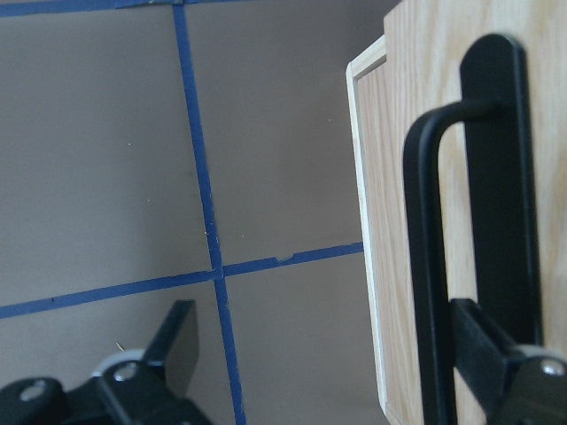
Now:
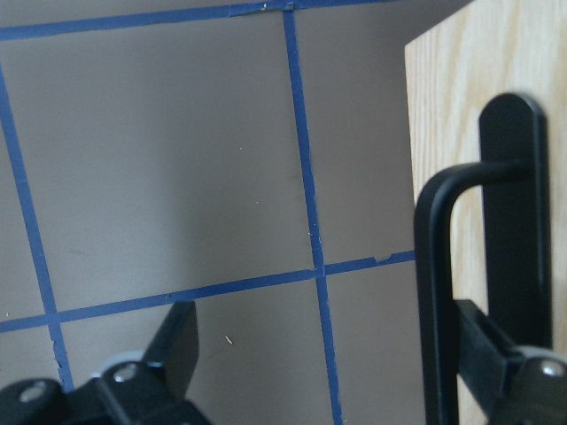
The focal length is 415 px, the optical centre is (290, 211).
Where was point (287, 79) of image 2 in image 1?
[178, 73]
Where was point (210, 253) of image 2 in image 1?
[98, 254]
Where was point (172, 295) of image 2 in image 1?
[56, 299]
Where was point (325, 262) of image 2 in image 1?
[224, 263]
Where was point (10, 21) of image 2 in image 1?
out of view
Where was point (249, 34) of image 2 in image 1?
[137, 28]
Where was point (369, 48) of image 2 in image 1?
[264, 44]
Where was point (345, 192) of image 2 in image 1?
[243, 190]
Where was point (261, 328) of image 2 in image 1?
hidden
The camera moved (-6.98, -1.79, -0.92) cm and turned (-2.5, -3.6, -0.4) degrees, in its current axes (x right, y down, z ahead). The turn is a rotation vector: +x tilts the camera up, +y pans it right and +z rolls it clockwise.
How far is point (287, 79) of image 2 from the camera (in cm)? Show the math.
In image 1: (178, 73)
Lens distortion: small
With the camera's turn undone = (178, 73) rotated by (2.5, 3.6, 0.4) degrees = (205, 54)
Shift in x = 205 - 287 = -82 px
Pixels from centre = 205 - 290 = -85 px
Depth = (focal length · move right - pixels from centre · move ahead) / shift = (415 · (-6.98) - (-85) · (-0.92)) / (-82) = (-2896.7 - 78.2) / (-82) = -2974.9 / (-82) = 36.3 cm
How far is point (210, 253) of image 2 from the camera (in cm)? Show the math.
In image 1: (98, 254)
Lens distortion: small
With the camera's turn undone = (98, 254) rotated by (2.5, 3.6, 0.4) degrees = (129, 234)
Shift in x = 129 - 210 = -81 px
Pixels from centre = 129 - 290 = -161 px
Depth = (focal length · move right - pixels from centre · move ahead) / shift = (415 · (-6.98) - (-161) · (-0.92)) / (-81) = (-2896.7 - 148.12) / (-81) = -3044.82 / (-81) = 37.6 cm
